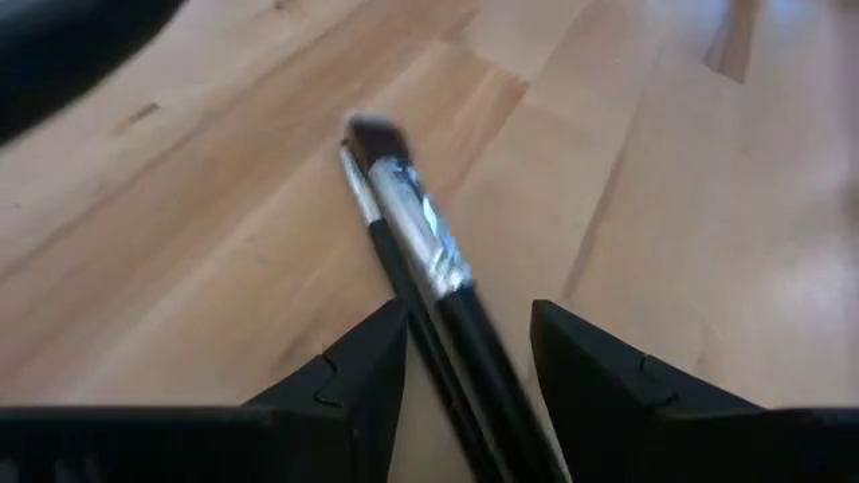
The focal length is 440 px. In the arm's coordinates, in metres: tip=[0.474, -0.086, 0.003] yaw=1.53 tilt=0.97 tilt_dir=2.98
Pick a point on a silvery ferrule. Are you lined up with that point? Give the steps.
Silvery ferrule: pixel (427, 248)
Spot straight below the gripper: (470, 325)
Error right in the picture ≈ -0.012 m
Error up in the picture ≈ 0.021 m
Picture right, in the arm's axes = (cos(yaw), sin(yaw)) = (cos(1.53), sin(1.53)) = (0.041, 0.999)
Picture up, in the arm's axes = (-sin(yaw), cos(yaw)) = (-0.999, 0.041)
Move = error right × picture right + error up × picture up = -0.012 × (0.041, 0.999) + 0.021 × (-0.999, 0.041) = (-0.021, -0.011) m
New position = tip + move = (0.474, -0.086) + (-0.021, -0.011) = (0.453, -0.097) m
Distance to move = √((-0.021)² + (-0.011)²) = 0.024 m
Lined up (within 0.02 m)? 0.024 ≥ 0.02, so no
